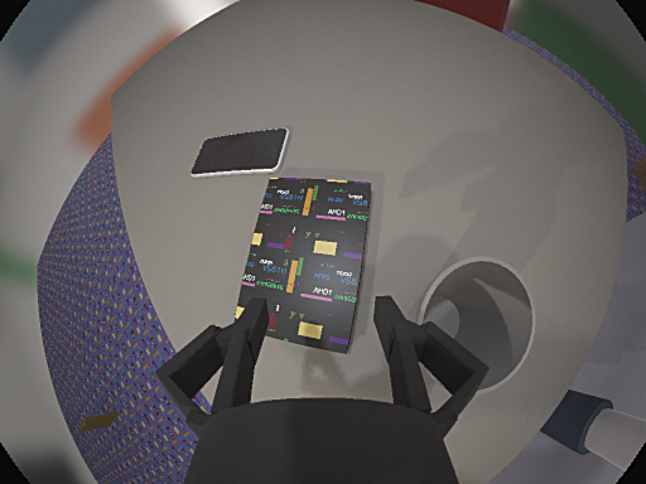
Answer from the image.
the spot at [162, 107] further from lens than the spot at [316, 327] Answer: Yes.
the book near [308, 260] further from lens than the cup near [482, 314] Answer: Yes.
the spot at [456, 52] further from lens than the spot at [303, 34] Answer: No.
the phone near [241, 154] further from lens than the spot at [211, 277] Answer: Yes.
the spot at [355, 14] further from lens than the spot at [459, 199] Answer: Yes.
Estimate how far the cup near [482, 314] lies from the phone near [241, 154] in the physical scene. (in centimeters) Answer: Around 34.9 cm.
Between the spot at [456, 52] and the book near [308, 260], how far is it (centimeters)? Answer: Around 52.5 cm.
